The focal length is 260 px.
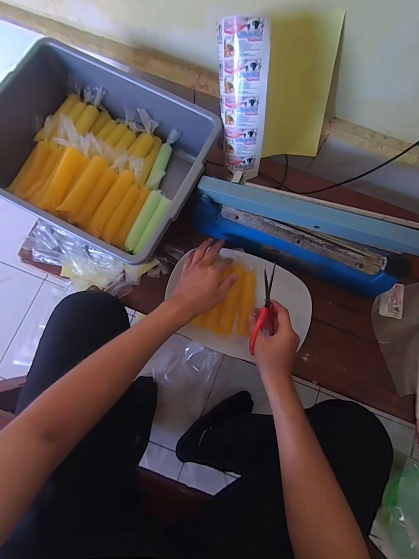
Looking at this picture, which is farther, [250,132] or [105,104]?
[105,104]

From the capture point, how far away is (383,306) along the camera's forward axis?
54.2cm

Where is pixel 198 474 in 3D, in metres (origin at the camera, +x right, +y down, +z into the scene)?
(-0.030, 0.551, 0.744)

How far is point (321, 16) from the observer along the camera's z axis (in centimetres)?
42.3

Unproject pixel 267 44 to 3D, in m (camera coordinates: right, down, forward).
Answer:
(0.083, -0.336, 0.378)

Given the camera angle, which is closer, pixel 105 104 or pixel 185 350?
pixel 105 104

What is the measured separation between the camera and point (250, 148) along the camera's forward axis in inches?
18.55

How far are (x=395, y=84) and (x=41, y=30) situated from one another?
74.5 centimetres

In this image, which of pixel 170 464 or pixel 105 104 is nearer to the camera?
pixel 105 104

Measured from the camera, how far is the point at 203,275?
43.2cm

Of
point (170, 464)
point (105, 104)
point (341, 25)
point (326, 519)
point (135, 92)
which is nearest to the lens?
point (326, 519)

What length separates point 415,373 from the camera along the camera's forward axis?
0.513m

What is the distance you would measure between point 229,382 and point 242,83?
2.346ft

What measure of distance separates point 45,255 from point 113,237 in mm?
157

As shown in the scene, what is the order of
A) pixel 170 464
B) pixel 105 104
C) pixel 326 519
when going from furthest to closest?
pixel 170 464 > pixel 105 104 > pixel 326 519

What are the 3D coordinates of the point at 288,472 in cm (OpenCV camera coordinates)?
(11.1, 27.0, 36.9)

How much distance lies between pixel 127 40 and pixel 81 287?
0.556m

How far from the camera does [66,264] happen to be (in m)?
0.532

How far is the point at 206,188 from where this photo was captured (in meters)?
0.452

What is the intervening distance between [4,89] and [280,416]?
0.738 meters

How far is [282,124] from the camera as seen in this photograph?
54.7 cm

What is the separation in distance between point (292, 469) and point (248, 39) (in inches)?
24.07

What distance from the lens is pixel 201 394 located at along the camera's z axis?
0.775 metres
